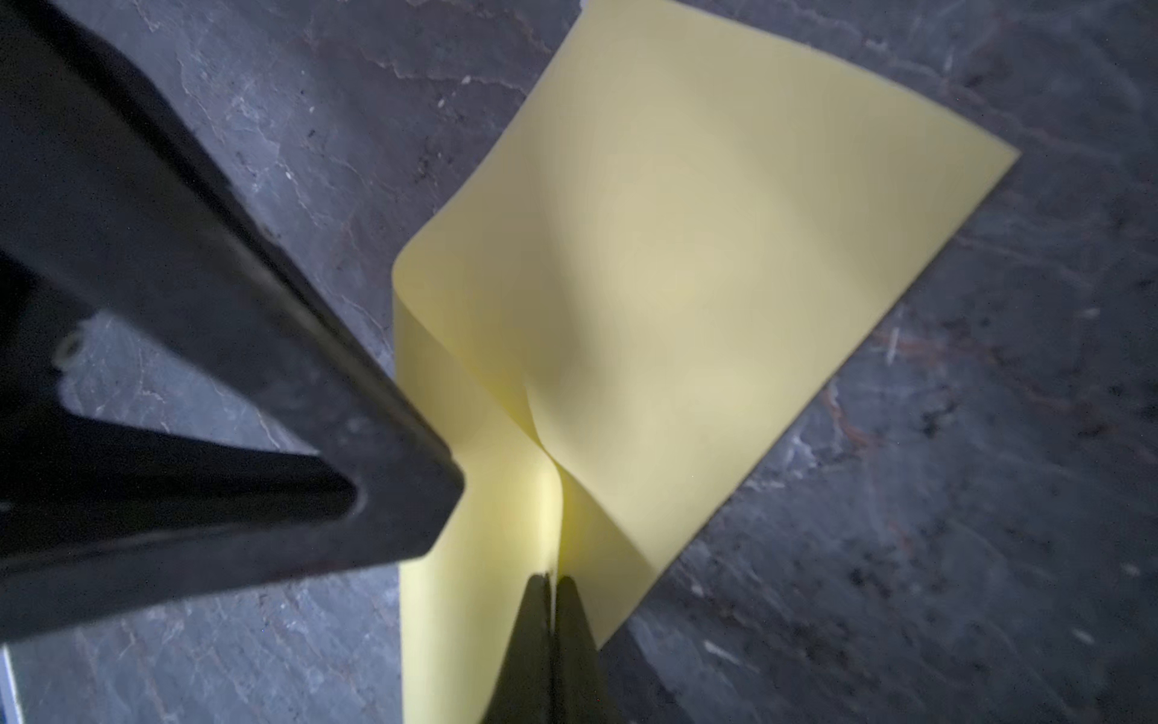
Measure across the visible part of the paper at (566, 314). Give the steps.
Physical size ≈ 10.2 cm
Endpoints: (442, 209), (750, 469)
Size in the image = √((750 - 442)² + (469 - 209)²) = 403 px
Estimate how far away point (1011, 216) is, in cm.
7.8
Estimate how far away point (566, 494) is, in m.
0.098
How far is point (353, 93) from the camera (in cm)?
13.3
